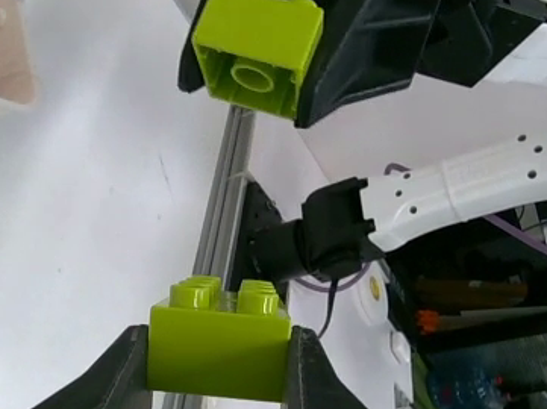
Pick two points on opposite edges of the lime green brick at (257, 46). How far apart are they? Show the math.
Actual size ≈ 3.2 cm
Endpoints: (196, 28), (309, 62)
Size in pixels = √((309 − 196)² + (62 − 28)²) = 118 px
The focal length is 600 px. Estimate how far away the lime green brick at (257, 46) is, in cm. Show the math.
Depth = focal length × actual size / size in pixels = 600 × 3.2 / 118 = 16.3 cm
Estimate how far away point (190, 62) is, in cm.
17.2
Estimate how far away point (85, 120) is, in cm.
48.7
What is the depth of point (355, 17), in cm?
16.8
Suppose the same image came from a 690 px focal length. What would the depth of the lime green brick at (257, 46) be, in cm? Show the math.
Depth = focal length × actual size / size in pixels = 690 × 3.2 / 118 = 18.7 cm
